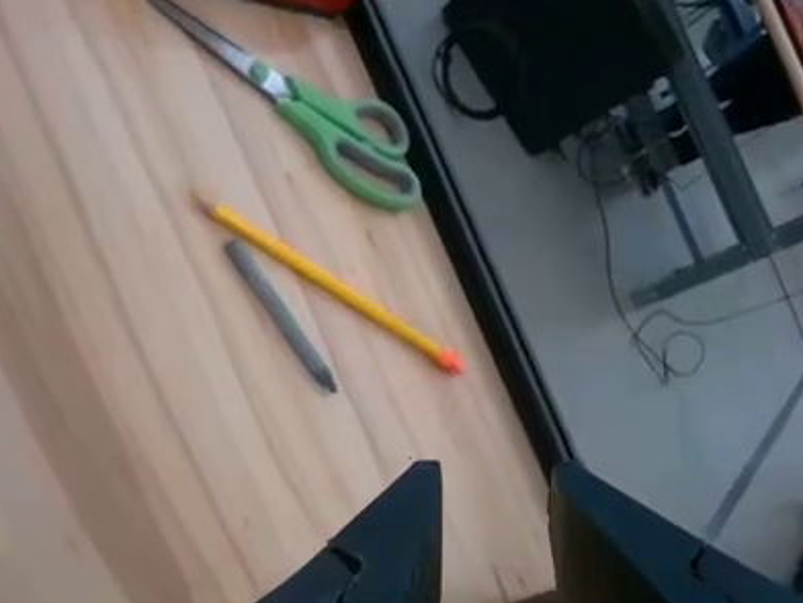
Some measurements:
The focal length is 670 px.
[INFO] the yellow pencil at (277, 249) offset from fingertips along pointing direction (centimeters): 23.9
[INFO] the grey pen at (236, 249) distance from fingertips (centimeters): 24.7
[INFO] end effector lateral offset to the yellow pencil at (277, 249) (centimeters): 9.3 to the left
